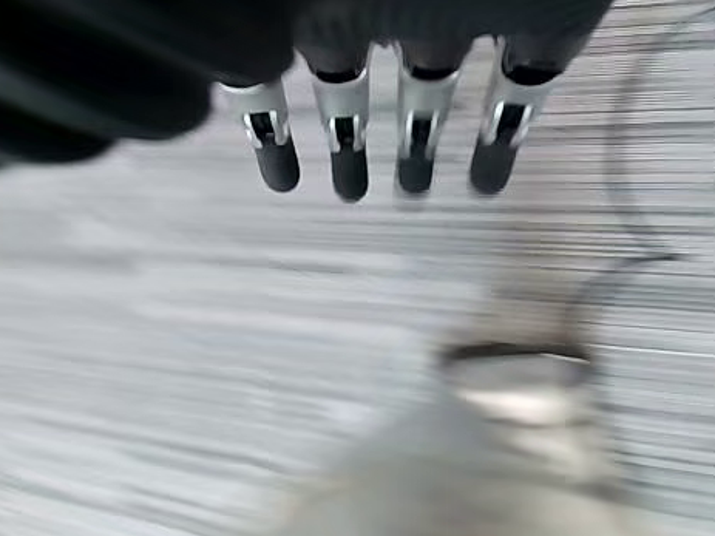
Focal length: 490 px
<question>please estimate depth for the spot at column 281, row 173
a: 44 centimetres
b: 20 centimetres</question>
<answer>b</answer>
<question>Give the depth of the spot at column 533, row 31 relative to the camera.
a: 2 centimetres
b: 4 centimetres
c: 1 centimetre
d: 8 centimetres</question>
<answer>d</answer>
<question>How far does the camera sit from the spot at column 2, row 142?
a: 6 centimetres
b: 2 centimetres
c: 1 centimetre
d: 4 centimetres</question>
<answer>a</answer>
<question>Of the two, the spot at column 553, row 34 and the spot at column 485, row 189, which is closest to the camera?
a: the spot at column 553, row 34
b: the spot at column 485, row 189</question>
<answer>a</answer>
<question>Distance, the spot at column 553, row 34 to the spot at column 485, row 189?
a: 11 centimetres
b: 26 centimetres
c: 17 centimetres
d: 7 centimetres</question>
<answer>a</answer>
